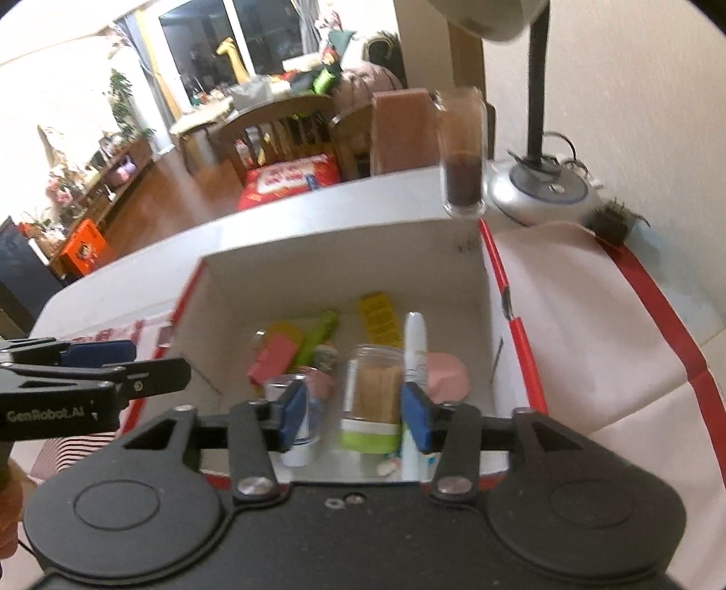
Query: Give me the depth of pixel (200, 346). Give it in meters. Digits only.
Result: 0.291
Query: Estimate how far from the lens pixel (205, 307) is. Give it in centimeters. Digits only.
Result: 30.6
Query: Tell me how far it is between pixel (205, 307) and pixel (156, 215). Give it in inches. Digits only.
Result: 105.2
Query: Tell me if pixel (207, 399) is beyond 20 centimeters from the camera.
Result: yes
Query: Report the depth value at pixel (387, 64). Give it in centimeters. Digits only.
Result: 148.5
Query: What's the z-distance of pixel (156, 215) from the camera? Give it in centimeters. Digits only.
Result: 236.3
